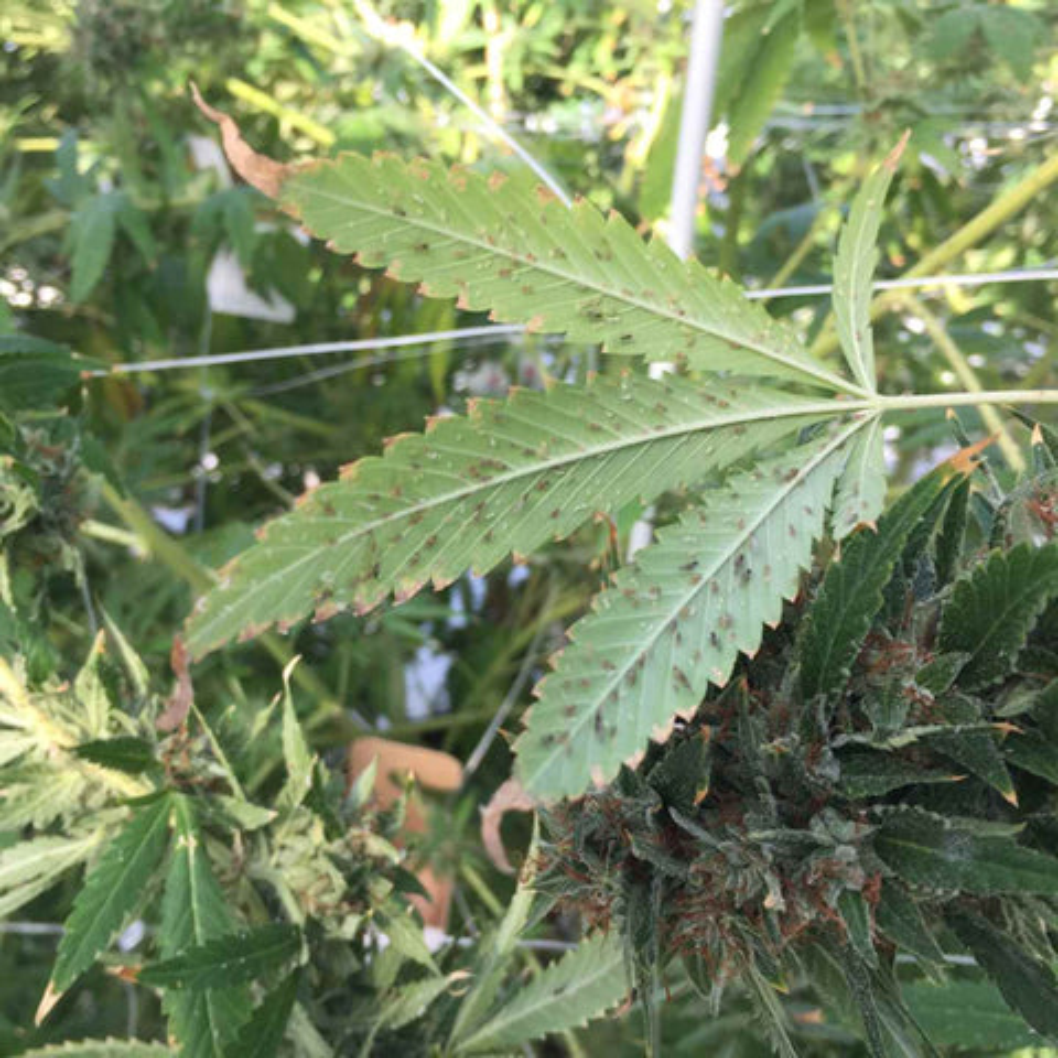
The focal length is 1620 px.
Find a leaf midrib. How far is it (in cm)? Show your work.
Location: (538, 470)
Endpoints: (217, 611), (869, 404)
Size in pixels = √((869 − 217)² + (611 − 404)²) = 684 px
Physical size ≈ 11.0 cm
Distance = focal length × physical size ÷ size in pixels = 1620 × 11.0 ÷ 684 = 26.1 cm
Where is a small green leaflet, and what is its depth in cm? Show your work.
Location: (488, 494)
Endpoints: (192, 618), (840, 402)
Size in pixels = √((840 − 192)² + (618 − 402)²) = 683 px
Physical size ≈ 10.7 cm
Distance = focal length × physical size ÷ size in pixels = 1620 × 10.7 ÷ 683 = 25.4 cm
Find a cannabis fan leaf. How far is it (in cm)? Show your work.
Location: (574, 448)
Endpoints: (203, 111), (845, 534)
Size in pixels = √((845 − 203)² + (534 − 111)²) = 769 px
Physical size ≈ 12.0 cm
Distance = focal length × physical size ÷ size in pixels = 1620 × 12.0 ÷ 769 = 25.3 cm
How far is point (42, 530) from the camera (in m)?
0.36
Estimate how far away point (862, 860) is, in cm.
24.5
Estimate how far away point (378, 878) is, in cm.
33.1
